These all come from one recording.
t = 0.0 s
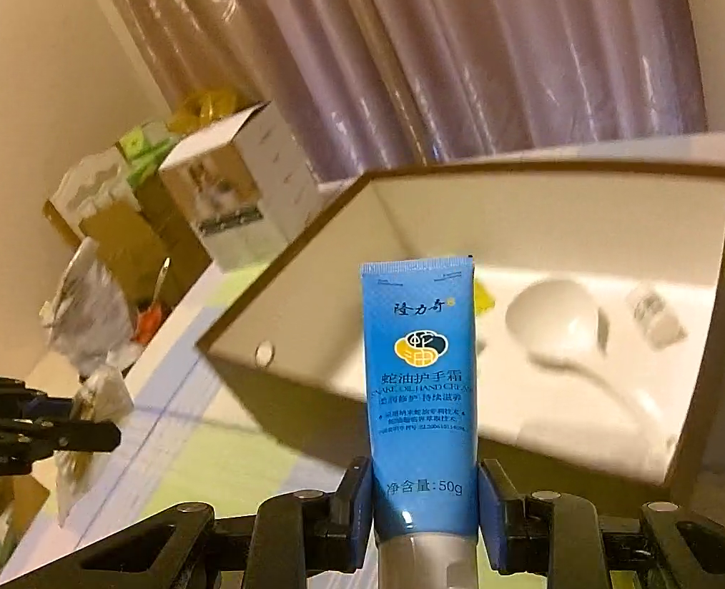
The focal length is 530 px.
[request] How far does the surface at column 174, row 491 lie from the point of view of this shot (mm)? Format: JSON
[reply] {"value_mm": 454}
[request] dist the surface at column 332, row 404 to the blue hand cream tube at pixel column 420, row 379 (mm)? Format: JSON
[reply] {"value_mm": 183}
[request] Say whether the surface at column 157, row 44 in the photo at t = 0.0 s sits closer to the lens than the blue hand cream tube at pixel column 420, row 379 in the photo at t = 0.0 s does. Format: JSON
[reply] {"value": false}
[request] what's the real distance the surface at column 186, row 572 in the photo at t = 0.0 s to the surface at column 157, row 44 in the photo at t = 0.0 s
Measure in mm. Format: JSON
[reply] {"value_mm": 2047}
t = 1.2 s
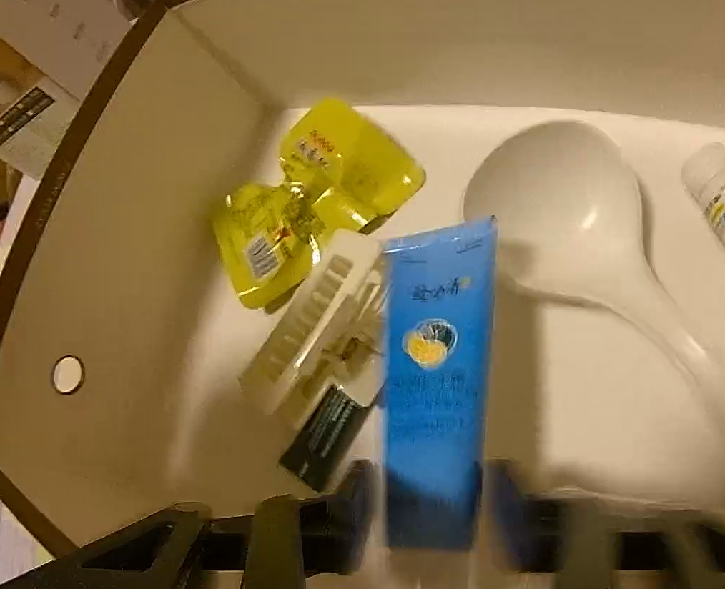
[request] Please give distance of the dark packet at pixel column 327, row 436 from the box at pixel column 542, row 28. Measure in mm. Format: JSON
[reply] {"value_mm": 191}
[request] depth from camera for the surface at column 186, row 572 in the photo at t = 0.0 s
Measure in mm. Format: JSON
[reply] {"value_mm": 70}
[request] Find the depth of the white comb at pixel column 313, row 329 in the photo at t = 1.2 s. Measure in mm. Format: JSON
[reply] {"value_mm": 218}
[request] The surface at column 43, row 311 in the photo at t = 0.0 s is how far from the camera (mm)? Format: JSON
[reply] {"value_mm": 1175}
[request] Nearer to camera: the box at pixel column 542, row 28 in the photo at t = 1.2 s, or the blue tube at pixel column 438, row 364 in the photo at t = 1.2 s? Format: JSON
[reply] {"value": "blue tube"}
